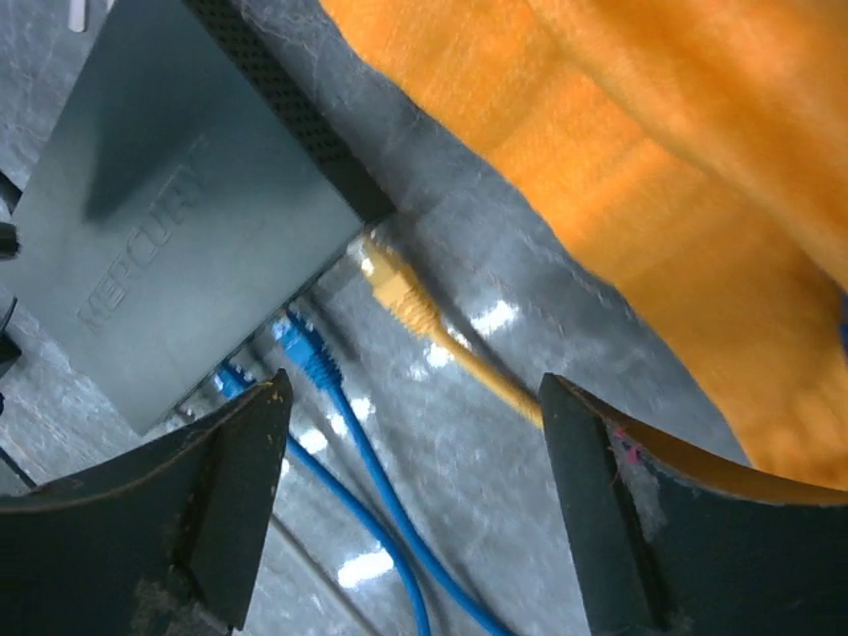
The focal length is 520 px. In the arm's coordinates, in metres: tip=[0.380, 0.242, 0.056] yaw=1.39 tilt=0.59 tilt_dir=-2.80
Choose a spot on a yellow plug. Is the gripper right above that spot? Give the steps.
Yellow plug: pixel (399, 290)
Spot straight below the gripper: (445, 348)
Offset right in the image ≈ -0.013 m
Offset up in the image ≈ 0.021 m
Image right, in the arm's axes = (cos(yaw), sin(yaw)) = (cos(1.39), sin(1.39)) = (0.180, 0.984)
Image up, in the arm's axes = (-sin(yaw), cos(yaw)) = (-0.984, 0.180)
Move = offset right * image right + offset up * image up = -0.013 * (0.180, 0.984) + 0.021 * (-0.984, 0.180) = (-0.023, -0.009) m
New position = tip + move = (0.380, 0.242) + (-0.023, -0.009) = (0.357, 0.233) m
Distance to move = sqrt((-0.023)^2 + (-0.009)^2) = 0.025 m
Lined up (within 0.02 m)? 0.025 >= 0.02, so no
